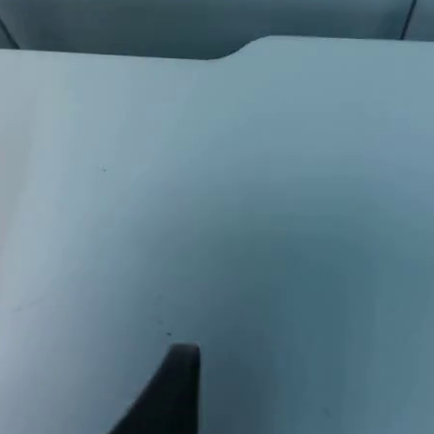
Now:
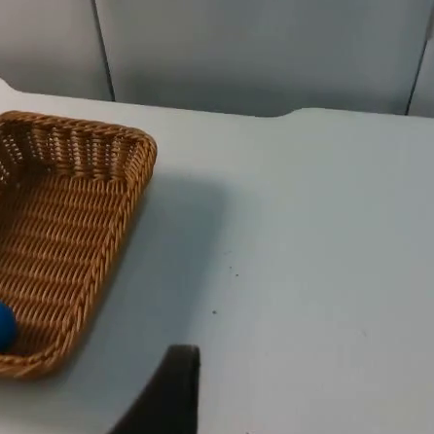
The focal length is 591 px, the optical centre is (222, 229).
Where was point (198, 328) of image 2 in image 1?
hidden
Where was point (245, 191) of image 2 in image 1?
[180, 199]
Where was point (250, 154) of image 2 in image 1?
[185, 133]
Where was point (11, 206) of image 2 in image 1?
out of view
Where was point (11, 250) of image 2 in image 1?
out of view
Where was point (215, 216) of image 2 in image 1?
[142, 246]
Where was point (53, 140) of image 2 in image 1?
out of view
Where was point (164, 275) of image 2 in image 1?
[82, 349]
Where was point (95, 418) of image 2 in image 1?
out of view
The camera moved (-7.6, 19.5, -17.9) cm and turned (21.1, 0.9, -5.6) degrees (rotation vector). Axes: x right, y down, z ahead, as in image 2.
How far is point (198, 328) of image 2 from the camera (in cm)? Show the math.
Match in image 1: hidden, so can't triangulate
Depth by eye ≈ 53.4 cm
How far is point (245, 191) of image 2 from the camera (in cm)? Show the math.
Match in image 1: (180, 199)
Lens distortion: small
With the camera's turn undone = (180, 199) rotated by (-21.1, -0.9, 5.6) degrees = (160, 418)
Disparity in y = 418 − 191 = 227 px
Pixels from centre = 418 − 229 = 189 px
Depth = (focal length × move down − pixels from centre × move ahead) ÷ disparity = (591 × 19.5 − 189 × (-17.9)) ÷ 227 = (11524.5 − (-3383.1)) ÷ 227 = 14907.6 ÷ 227 = 65.7 cm
